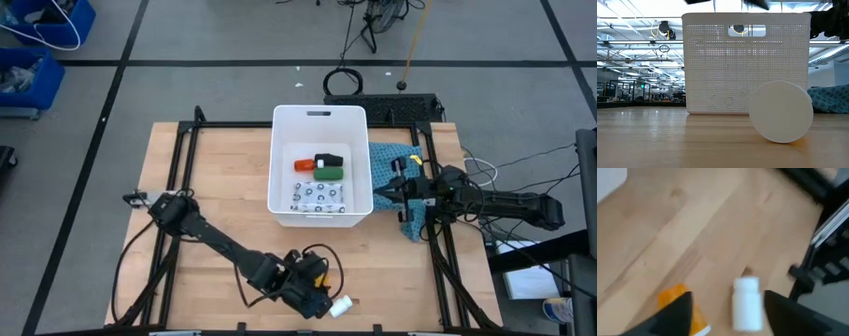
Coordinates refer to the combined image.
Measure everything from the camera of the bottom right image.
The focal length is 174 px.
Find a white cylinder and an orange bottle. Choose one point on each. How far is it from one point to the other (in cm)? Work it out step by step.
White cylinder: pixel (746, 303), depth ~ 24.2 cm
Orange bottle: pixel (671, 294), depth ~ 21.0 cm
Offset in the image plane ~ 9.9 cm
Depth offset = 24.2 - 21.0 = 3.2 cm
Straight-line distance = sqrt(offset in the image plane**2 + depth offset**2) = sqrt(9.9**2 + 3.2**2) = 10.4 cm
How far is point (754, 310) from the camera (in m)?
0.238
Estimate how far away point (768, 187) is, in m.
0.363
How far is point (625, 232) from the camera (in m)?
0.239
